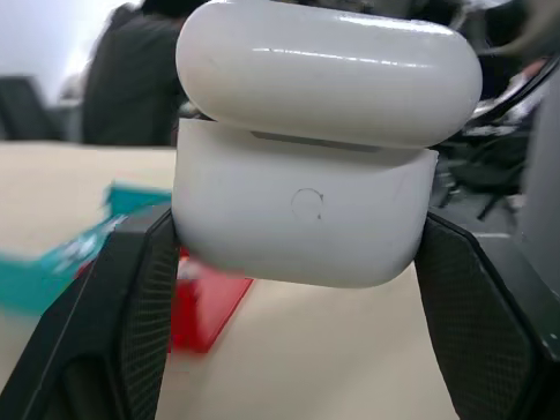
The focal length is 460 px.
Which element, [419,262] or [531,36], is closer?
[419,262]

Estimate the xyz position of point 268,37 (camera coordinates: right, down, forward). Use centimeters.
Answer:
(-0.2, -2.8, 7.3)

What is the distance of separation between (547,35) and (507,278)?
33.0cm

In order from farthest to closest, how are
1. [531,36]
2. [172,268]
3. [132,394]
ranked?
1. [531,36]
2. [172,268]
3. [132,394]

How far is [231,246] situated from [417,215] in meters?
0.036

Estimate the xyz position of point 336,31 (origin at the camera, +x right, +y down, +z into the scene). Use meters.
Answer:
(0.009, -0.030, 0.075)

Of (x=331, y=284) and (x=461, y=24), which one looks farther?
(x=461, y=24)

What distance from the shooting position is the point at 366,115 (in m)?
0.075

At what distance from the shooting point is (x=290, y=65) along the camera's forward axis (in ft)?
0.238

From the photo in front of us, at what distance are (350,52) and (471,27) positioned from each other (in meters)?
0.308

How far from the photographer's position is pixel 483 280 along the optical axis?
0.070 m

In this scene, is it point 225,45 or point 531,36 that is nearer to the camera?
point 225,45

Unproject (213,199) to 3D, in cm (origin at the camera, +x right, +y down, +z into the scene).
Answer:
(-1.3, -0.2, 8.6)

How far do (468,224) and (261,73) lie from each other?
46 mm

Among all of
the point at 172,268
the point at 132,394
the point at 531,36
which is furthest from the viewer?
the point at 531,36

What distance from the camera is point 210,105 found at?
0.252 feet

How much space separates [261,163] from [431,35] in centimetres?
3.7

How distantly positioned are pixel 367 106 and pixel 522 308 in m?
0.038

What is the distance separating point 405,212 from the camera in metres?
0.086

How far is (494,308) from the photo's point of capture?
66 mm

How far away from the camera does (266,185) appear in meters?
0.084

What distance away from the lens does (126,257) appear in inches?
2.80

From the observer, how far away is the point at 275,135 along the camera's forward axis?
83 mm
